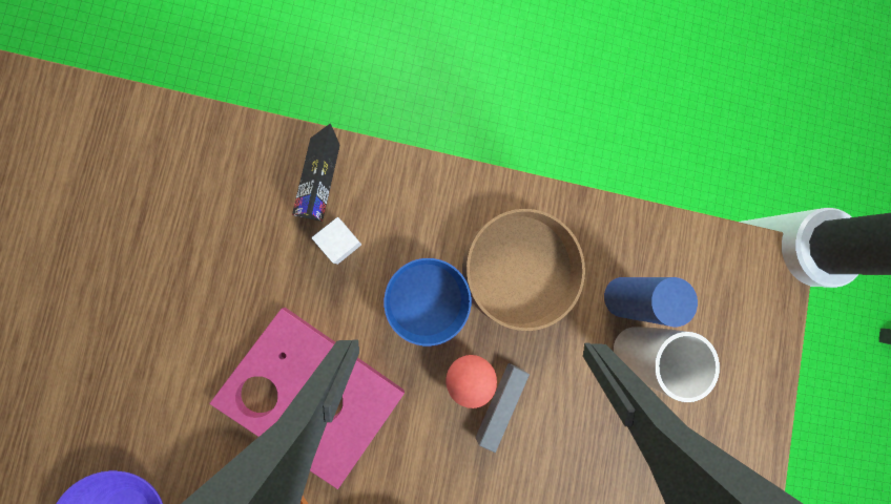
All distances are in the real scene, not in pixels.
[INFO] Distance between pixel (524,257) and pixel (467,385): 145 millimeters
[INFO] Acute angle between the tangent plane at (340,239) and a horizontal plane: 0°
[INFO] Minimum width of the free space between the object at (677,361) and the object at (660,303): 6 millimeters
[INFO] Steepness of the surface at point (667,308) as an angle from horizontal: 0°
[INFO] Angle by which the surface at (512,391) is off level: 0°
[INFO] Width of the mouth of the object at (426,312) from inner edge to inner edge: 79 millimeters
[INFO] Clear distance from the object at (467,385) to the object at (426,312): 24 millimeters
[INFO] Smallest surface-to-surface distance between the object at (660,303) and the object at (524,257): 40 millimeters
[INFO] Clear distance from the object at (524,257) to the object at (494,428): 38 millimeters
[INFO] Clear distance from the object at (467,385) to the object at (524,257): 37 millimeters
